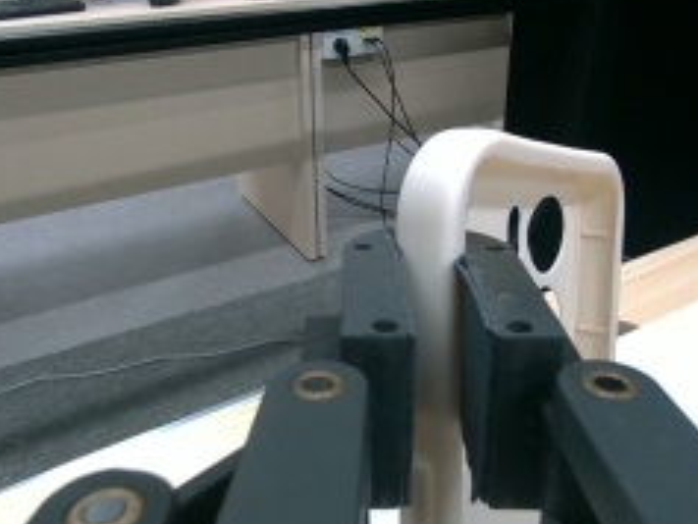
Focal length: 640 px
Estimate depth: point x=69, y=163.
57.0 in

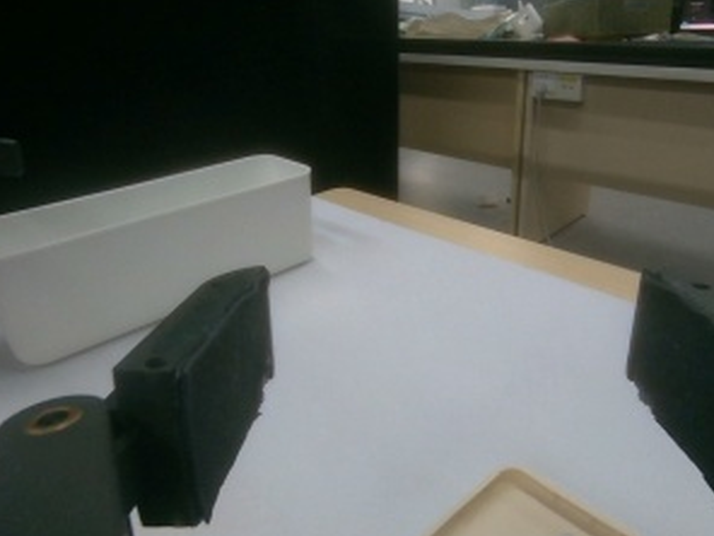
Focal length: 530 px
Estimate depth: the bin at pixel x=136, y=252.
16.5 in

